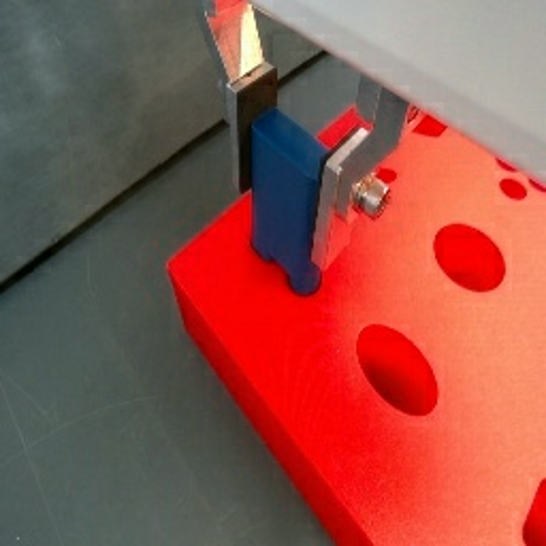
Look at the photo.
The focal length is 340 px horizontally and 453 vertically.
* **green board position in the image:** no green board in this image
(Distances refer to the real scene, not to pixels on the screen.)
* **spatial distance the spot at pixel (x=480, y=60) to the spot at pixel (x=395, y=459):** 10.9 cm
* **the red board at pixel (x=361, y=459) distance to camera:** 13.0 cm
